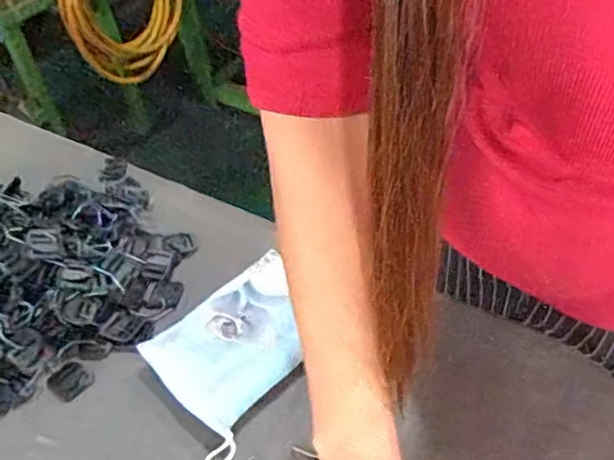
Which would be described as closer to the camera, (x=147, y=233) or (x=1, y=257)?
(x=1, y=257)

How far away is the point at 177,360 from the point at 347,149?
28.2 centimetres

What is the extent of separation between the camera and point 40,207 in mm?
679

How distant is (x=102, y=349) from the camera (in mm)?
574

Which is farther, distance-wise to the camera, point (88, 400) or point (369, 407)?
point (88, 400)

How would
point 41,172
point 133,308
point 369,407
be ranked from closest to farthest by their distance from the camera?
point 369,407 < point 133,308 < point 41,172

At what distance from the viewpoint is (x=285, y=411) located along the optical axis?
20.00 inches

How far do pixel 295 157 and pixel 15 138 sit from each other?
63.8 centimetres

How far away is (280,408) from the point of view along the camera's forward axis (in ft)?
1.676

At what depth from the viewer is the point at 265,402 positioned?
0.514m

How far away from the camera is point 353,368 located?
13.39 inches

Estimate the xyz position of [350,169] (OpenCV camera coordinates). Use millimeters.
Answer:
(26, -33, 334)

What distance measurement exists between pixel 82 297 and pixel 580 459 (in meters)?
0.459

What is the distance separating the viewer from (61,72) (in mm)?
1545

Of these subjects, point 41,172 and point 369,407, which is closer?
point 369,407

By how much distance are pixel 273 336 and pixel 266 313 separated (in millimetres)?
26

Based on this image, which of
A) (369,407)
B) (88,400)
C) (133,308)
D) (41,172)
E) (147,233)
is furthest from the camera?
(41,172)

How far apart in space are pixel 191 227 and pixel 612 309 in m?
0.448

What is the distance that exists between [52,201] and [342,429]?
487 mm

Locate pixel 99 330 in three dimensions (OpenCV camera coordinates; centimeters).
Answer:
(-18.8, 9.5, 57.9)

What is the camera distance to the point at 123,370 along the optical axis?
1.836 ft

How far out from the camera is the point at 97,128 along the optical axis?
1.661 meters

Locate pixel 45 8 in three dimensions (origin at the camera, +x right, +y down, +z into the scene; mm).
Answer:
(-589, -507, 1474)
